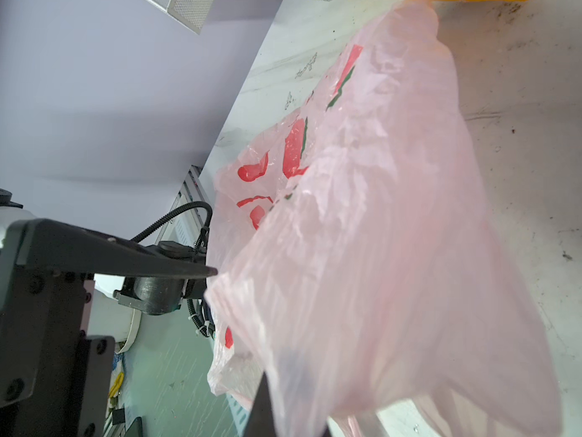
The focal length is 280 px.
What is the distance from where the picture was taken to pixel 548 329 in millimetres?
193

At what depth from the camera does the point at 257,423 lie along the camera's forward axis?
0.066 metres

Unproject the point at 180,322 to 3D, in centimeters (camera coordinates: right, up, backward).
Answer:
(-21.7, -19.0, -55.5)

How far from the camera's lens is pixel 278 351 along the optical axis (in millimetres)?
85

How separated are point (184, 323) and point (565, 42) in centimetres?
61.3

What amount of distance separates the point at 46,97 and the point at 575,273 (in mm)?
701

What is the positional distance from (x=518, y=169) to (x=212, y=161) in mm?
517

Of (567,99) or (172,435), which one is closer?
(567,99)

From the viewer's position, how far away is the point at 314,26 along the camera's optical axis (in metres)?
0.429

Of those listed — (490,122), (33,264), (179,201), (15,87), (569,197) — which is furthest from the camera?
(179,201)

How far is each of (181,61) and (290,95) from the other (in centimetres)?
24.9

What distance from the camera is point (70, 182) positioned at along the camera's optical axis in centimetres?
56.1

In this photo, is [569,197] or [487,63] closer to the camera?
[569,197]

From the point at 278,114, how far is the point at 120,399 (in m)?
0.737

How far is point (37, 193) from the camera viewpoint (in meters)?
0.541

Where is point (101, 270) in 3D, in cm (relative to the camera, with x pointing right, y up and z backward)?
(-8.6, -2.2, -12.6)

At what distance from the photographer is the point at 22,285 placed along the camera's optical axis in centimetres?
12.1

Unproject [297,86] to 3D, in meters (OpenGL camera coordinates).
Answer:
(0.010, 0.193, -0.430)

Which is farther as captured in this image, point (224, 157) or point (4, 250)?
point (224, 157)

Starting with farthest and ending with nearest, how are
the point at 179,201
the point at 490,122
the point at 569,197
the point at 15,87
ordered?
the point at 179,201, the point at 15,87, the point at 490,122, the point at 569,197

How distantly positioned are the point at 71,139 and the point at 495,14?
65.9cm

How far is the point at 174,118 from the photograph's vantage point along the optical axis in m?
0.582

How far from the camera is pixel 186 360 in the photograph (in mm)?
511
